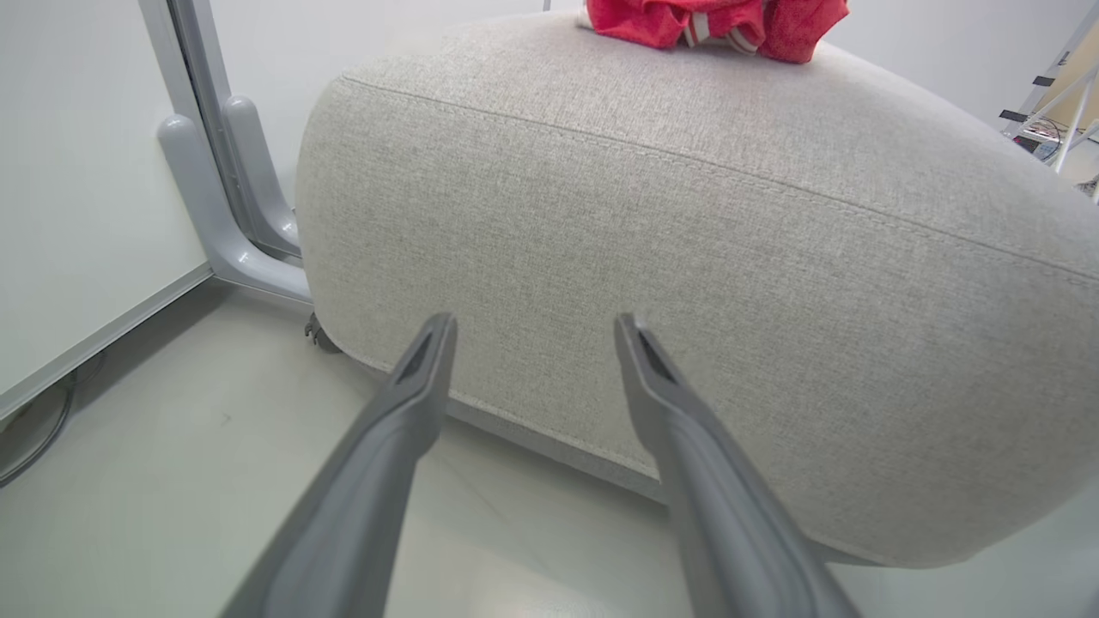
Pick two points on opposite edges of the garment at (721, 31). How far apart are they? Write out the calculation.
Real span ≈ 15.7 cm
Edges: (596, 31), (827, 31)
Span in the image = 827 - 596 = 231 px
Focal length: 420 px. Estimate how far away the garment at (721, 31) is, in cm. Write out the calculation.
Depth = focal length · real span / span in the image = 420 · 15.7 / 231 = 28.5 cm
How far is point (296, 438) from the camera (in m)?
0.415
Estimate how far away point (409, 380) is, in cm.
8.5
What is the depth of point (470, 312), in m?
0.274
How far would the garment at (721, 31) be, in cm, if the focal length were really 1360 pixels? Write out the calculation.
Depth = focal length · real span / span in the image = 1360 · 15.7 / 231 = 92.4 cm
